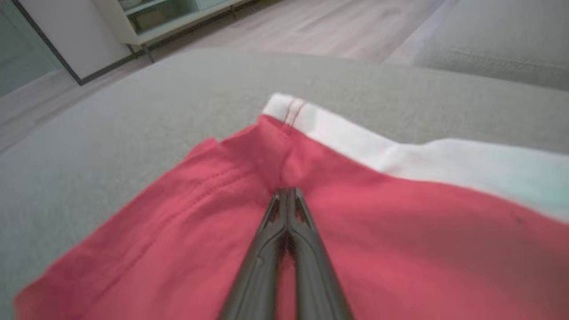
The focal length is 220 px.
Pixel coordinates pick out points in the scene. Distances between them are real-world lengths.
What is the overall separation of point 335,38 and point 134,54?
5.238ft

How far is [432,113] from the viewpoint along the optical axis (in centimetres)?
15.0

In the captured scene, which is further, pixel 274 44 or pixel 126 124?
pixel 274 44

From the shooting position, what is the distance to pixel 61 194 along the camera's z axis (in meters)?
0.17

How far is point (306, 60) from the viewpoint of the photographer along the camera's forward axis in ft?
0.85

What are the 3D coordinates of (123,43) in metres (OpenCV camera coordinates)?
(-1.259, -1.051, 1.652)

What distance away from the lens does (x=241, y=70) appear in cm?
26.8

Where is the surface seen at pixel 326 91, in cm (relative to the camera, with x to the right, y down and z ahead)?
(3.7, -7.7, 19.5)

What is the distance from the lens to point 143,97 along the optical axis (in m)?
0.27

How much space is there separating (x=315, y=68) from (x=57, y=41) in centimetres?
215.3

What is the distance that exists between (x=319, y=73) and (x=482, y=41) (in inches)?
10.73

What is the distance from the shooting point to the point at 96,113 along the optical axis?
0.906 ft

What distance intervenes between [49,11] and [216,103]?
2070 mm

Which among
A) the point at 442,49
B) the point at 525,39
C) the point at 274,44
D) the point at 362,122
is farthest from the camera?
the point at 274,44

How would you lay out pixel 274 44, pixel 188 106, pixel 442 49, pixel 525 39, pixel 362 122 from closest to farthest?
pixel 362 122, pixel 188 106, pixel 525 39, pixel 442 49, pixel 274 44

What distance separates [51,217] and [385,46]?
4.445 ft

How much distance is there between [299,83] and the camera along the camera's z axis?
0.21m

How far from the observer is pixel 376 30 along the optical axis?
1.25m

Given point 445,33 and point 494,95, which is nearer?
point 494,95

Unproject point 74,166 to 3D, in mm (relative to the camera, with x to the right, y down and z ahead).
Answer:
(-197, -11, 199)

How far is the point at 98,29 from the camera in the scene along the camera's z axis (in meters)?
1.52

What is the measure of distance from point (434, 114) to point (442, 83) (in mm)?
53

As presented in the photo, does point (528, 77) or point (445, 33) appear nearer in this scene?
point (528, 77)
